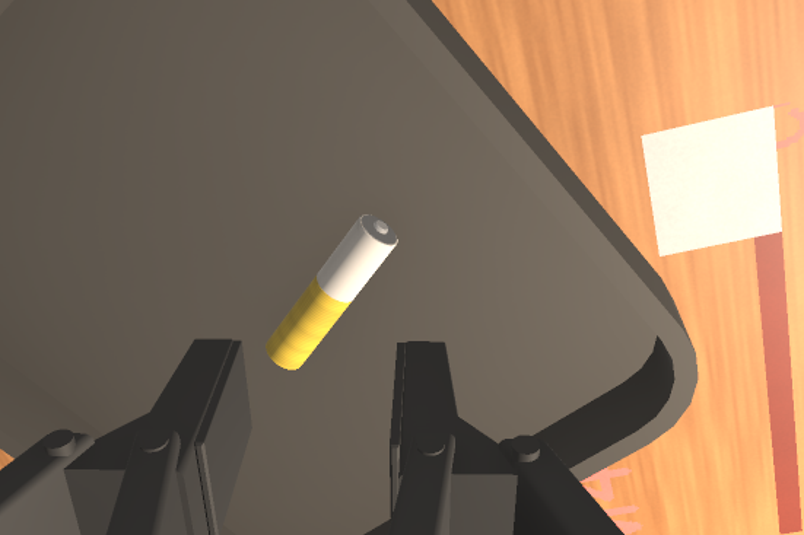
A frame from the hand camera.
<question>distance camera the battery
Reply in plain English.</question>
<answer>Looks like 0.187 m.</answer>
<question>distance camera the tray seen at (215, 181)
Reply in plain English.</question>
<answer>Looks like 0.186 m.</answer>
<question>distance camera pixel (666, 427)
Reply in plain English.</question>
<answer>Looks like 0.193 m.</answer>
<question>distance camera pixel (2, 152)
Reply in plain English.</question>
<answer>Looks like 0.184 m.</answer>
